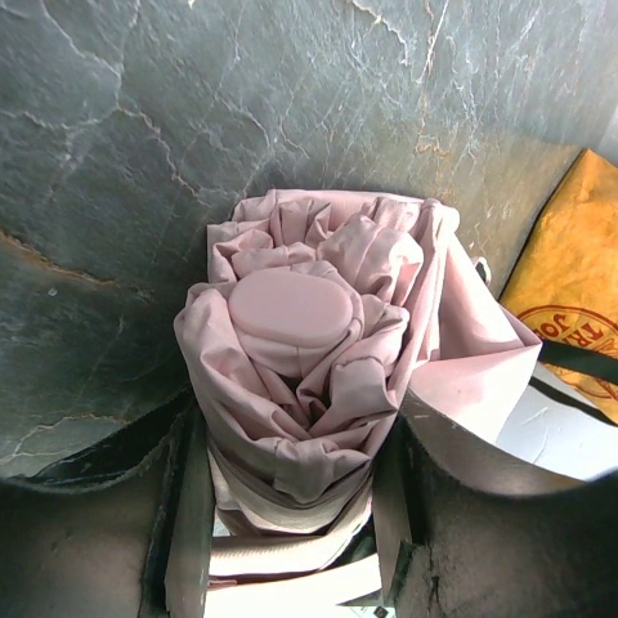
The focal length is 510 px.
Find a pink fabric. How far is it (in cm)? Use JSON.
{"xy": [298, 430], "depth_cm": 9.9}
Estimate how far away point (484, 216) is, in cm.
33.6
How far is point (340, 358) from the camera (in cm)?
9.7
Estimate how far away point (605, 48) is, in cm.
35.5
